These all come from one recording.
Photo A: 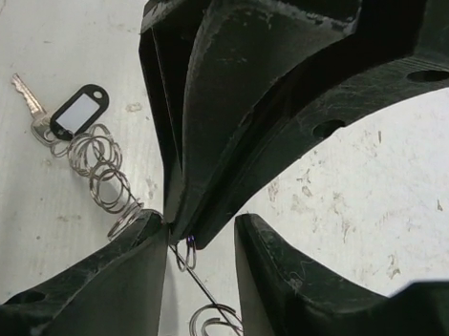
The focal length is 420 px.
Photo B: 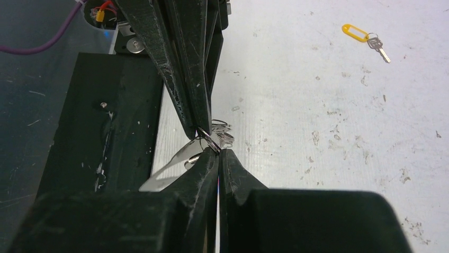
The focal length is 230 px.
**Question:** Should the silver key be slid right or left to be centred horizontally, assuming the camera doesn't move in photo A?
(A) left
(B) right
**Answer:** (B)

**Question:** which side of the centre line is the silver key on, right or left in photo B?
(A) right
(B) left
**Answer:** (A)

